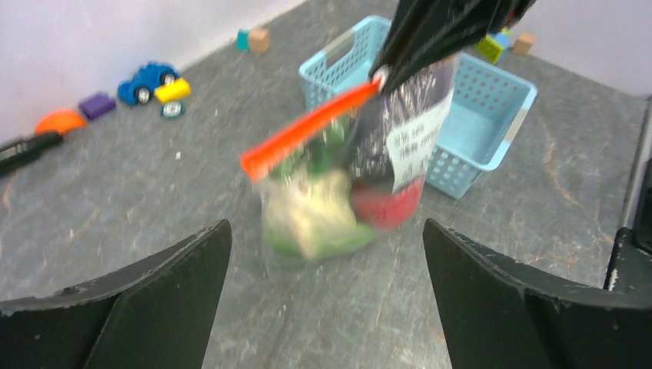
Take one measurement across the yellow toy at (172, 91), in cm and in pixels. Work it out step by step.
Physical size ≈ 5.2 cm
Edge pixels: (157, 98), (189, 84)
Size in pixels = sqrt((189 - 157)^2 + (98 - 84)^2) = 35 px
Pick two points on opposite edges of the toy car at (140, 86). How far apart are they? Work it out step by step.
Physical size ≈ 9.1 cm
Edge pixels: (123, 101), (168, 65)
Size in pixels = sqrt((168 - 123)^2 + (101 - 65)^2) = 58 px
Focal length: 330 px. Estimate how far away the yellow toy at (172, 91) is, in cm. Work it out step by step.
Distance = focal length * physical size / size in pixels = 330 * 5.2 / 35 = 49.0 cm
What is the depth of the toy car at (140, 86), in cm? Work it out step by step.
Distance = focal length * physical size / size in pixels = 330 * 9.1 / 58 = 51.8 cm
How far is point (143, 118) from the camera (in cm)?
51.0
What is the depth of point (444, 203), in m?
0.458
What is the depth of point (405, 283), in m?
0.388
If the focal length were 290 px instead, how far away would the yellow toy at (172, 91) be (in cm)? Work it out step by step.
Distance = focal length * physical size / size in pixels = 290 * 5.2 / 35 = 43.1 cm
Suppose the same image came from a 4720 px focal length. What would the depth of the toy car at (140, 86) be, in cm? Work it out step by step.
Distance = focal length * physical size / size in pixels = 4720 * 9.1 / 58 = 740.6 cm
